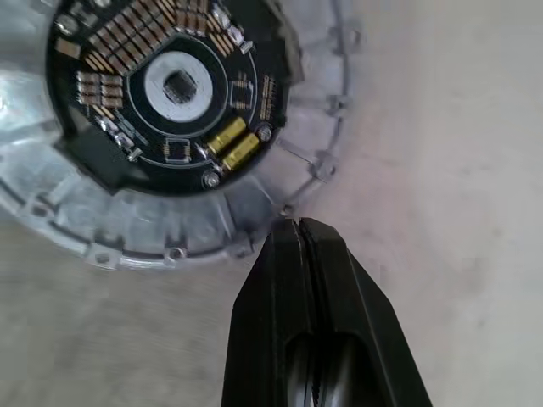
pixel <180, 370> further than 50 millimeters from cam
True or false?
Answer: true
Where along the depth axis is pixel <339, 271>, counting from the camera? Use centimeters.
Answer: 6.8
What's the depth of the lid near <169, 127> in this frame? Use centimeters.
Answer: 9.4
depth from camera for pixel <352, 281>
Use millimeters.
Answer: 66
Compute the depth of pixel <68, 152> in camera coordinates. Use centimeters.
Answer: 8.7
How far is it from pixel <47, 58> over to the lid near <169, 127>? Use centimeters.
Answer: 3.2
